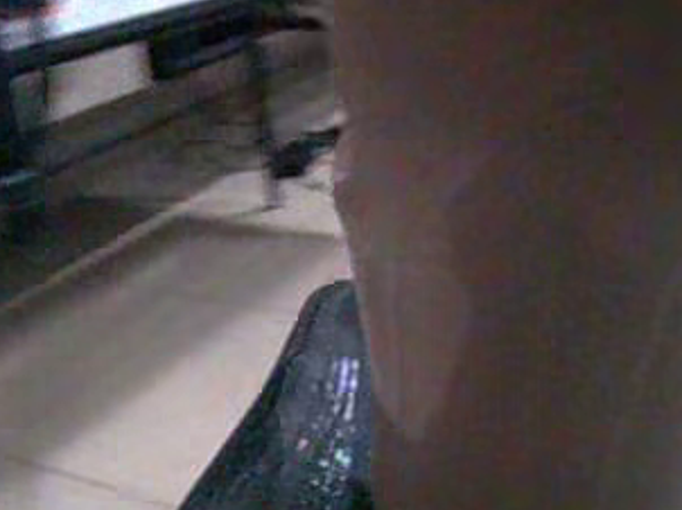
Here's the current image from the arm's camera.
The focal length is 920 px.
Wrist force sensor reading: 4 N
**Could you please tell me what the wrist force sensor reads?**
It reads 4 N.

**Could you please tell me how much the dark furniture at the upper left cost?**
Sorry, the photo can't show that.

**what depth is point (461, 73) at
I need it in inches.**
1.9in

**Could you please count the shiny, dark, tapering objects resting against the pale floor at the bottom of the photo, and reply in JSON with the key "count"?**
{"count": 1}

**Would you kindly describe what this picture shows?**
A blurry indoor view shows a pale floor with dark furniture at the upper left, a glossy dark tapering object at the bottom, and a large brownish surface close to the camera filling the right side.

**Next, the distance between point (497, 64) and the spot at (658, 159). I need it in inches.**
0.4in

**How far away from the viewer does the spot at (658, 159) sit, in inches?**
1.9in

